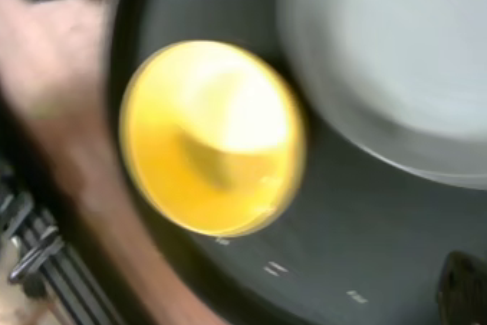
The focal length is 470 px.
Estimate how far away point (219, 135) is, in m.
0.332
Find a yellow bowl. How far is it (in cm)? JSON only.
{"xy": [210, 115], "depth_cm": 33.3}
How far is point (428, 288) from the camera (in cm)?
27.4
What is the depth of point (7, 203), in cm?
43.2
